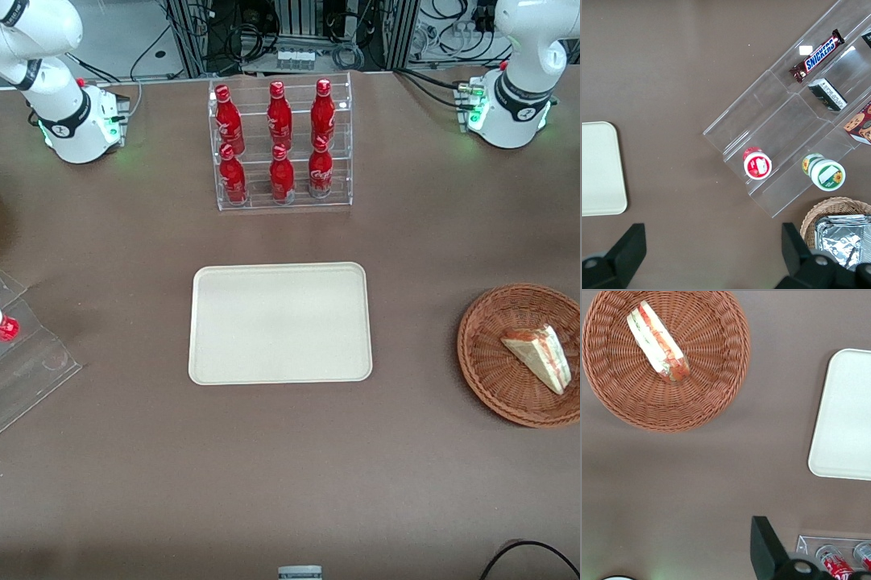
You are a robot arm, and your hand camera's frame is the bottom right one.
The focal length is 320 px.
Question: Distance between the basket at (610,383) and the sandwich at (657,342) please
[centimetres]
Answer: 14.1 cm

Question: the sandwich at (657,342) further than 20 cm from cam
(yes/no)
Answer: yes

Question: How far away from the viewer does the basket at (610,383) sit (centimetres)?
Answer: 56.2 cm

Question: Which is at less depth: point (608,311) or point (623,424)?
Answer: point (608,311)

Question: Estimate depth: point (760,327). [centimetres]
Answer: 60.0 cm

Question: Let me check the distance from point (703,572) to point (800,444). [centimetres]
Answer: 37.1 cm

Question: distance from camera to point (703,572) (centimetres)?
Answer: 75.0 cm

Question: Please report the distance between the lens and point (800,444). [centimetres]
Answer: 68.5 cm

